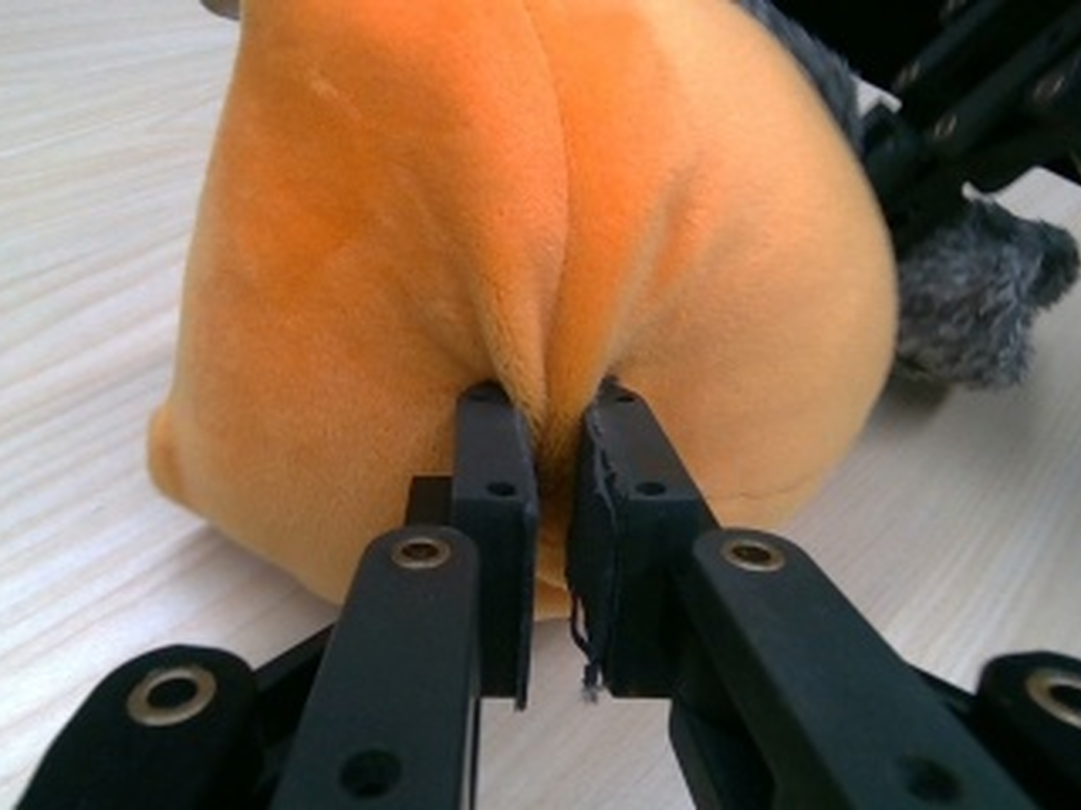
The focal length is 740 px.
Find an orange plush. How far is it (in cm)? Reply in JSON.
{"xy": [538, 200], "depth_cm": 8.2}
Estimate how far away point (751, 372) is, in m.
0.100
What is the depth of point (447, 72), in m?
0.079
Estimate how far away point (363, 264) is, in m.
0.092
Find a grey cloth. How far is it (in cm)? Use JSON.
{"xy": [988, 271], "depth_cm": 18.1}
